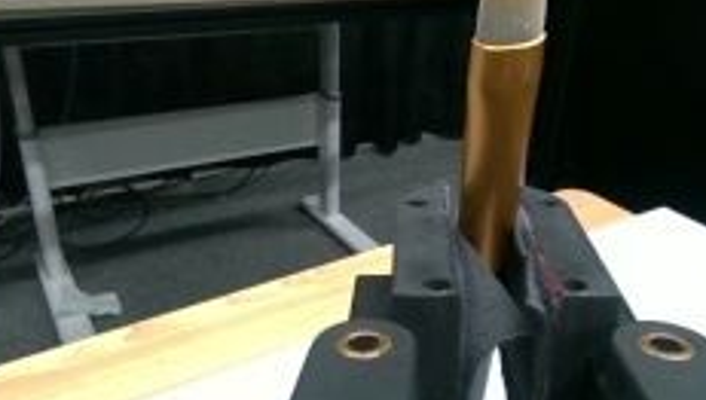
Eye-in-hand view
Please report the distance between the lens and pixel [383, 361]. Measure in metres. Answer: 0.07 meters
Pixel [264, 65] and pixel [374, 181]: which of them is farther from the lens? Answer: pixel [374, 181]
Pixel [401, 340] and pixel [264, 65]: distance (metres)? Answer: 1.75 meters
